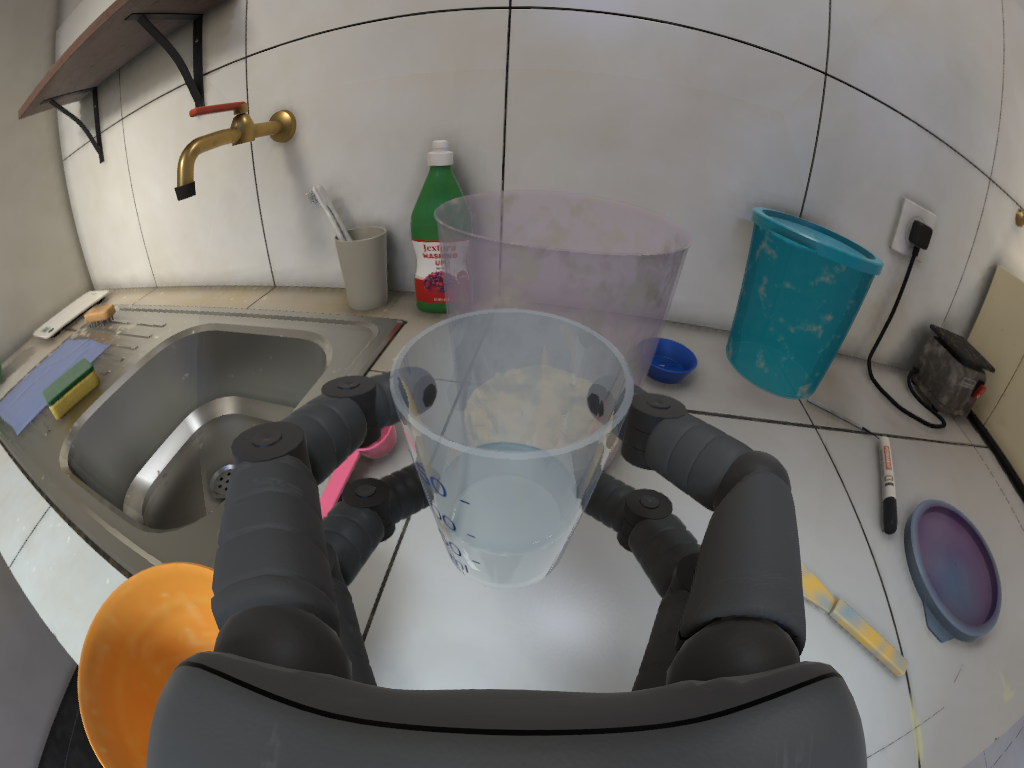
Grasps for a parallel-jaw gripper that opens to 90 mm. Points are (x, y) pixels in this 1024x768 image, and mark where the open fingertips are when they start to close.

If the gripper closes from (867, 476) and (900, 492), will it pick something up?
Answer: Yes

